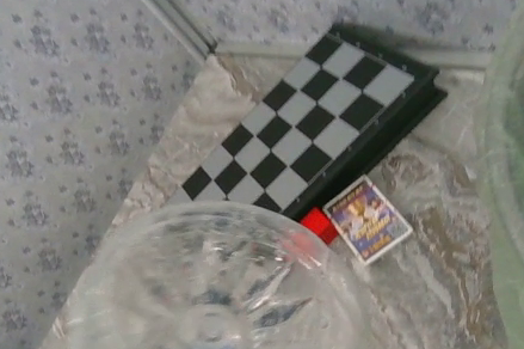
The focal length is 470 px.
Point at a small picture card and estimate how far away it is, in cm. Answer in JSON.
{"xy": [368, 219], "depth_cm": 49.0}
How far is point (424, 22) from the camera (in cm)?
53.9
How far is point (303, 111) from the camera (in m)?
0.575
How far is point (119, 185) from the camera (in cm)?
84.5
